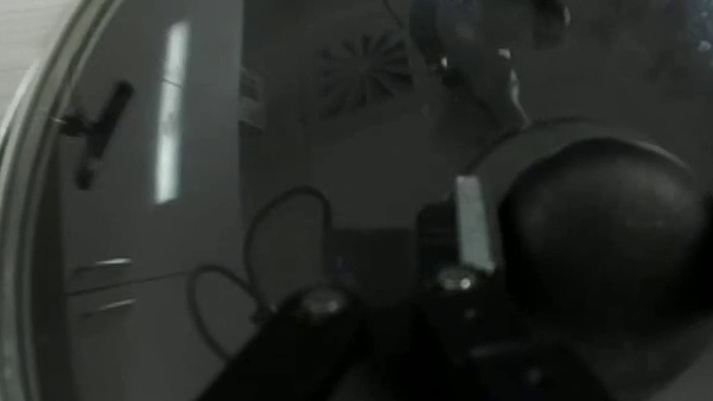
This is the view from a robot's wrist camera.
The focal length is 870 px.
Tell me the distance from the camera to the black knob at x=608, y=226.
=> 152mm
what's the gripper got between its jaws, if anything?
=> nothing
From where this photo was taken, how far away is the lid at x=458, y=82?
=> 216mm
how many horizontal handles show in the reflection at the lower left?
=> two
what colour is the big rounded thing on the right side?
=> black
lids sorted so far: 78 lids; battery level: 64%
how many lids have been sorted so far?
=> 78 lids
